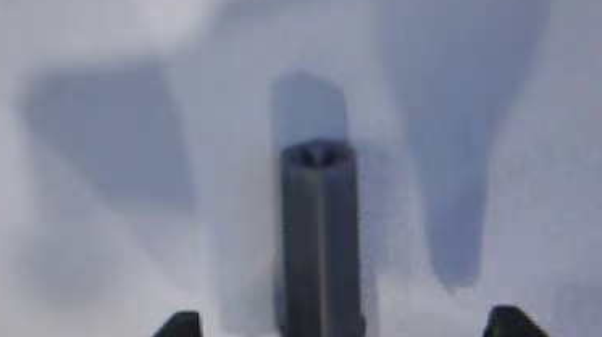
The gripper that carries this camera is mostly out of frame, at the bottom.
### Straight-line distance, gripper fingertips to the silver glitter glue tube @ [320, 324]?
It's 0.3 cm.

